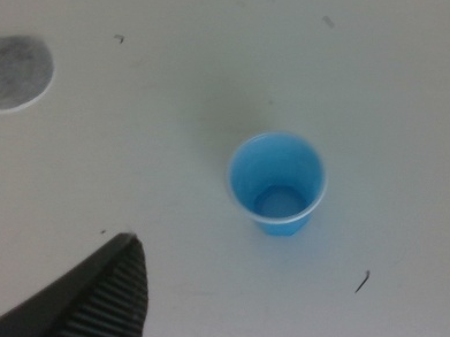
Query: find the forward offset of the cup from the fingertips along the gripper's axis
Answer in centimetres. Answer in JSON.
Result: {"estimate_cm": 27.5}
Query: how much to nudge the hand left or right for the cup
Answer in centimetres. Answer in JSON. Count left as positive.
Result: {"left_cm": 0.7}
